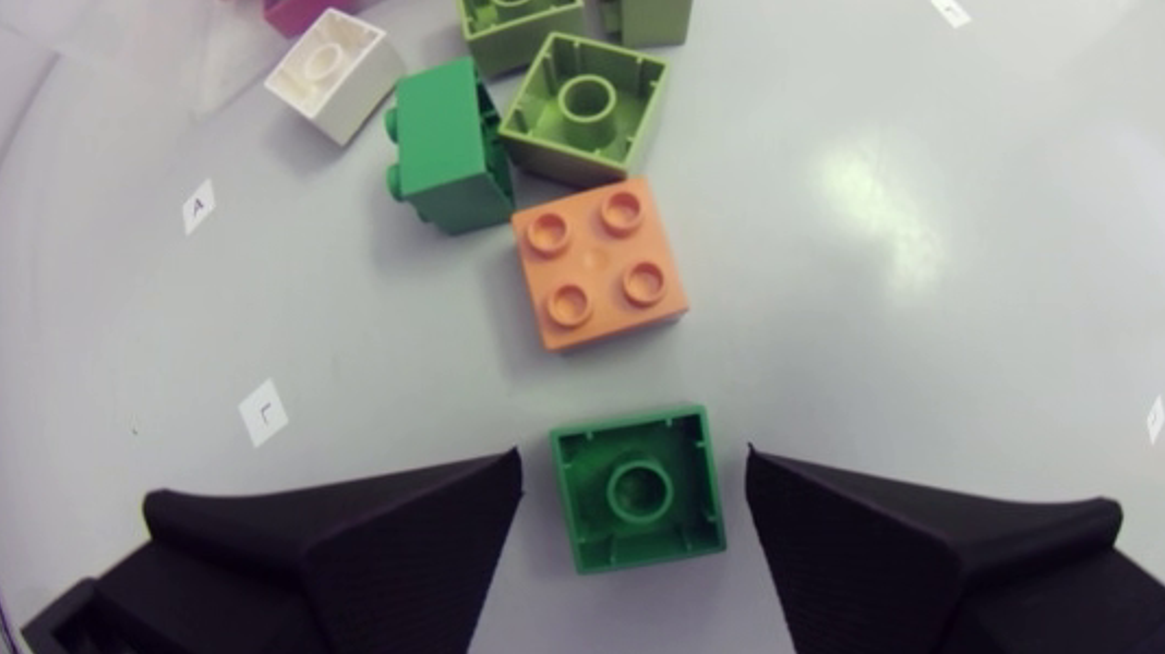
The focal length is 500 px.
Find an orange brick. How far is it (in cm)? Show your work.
Location: (601, 264)
Edge pixels: (526, 284), (669, 244)
Size in the image = sqrt((669 - 526)^2 + (284 - 244)^2) = 148 px
Physical size ≈ 3.2 cm
Distance = focal length * physical size / size in the image = 500 * 3.2 / 148 = 10.8 cm
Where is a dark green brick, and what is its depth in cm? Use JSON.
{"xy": [452, 142], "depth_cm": 9.3}
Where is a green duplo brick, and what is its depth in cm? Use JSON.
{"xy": [638, 487], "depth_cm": 10.6}
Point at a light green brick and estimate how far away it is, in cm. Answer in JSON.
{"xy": [583, 105], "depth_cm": 11.4}
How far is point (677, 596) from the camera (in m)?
0.12
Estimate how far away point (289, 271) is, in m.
0.12
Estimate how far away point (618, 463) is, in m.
0.10
